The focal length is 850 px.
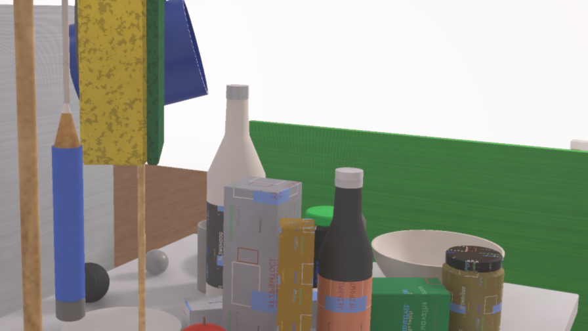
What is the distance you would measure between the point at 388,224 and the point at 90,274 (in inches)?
25.24

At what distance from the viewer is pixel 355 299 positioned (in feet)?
3.012

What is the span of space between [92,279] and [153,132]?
73.9cm

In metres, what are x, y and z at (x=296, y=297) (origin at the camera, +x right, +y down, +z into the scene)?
(0.002, 0.138, 0.893)

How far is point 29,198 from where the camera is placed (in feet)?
1.012

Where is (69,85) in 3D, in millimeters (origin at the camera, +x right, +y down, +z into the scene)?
(-102, -37, 388)

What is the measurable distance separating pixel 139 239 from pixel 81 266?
0.414 metres

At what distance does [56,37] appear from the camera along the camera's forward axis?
140.2cm

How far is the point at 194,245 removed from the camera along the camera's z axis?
1.442 metres

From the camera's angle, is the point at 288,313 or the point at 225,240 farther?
the point at 225,240

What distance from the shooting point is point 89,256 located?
1543mm

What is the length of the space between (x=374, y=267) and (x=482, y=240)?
0.579ft

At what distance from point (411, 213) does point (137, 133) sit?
3.853 feet

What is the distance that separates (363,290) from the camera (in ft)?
3.022

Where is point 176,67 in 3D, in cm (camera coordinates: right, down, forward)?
(-9.3, -7.8, 67.8)

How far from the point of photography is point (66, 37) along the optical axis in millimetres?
383

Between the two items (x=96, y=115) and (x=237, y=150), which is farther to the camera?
(x=237, y=150)

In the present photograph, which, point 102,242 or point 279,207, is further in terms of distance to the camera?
point 102,242

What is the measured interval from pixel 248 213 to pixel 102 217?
2.267 feet

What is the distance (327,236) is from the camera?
926 millimetres

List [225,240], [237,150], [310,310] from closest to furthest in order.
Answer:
[310,310]
[225,240]
[237,150]

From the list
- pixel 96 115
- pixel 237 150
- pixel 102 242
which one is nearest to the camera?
pixel 96 115

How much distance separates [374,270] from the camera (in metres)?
1.335
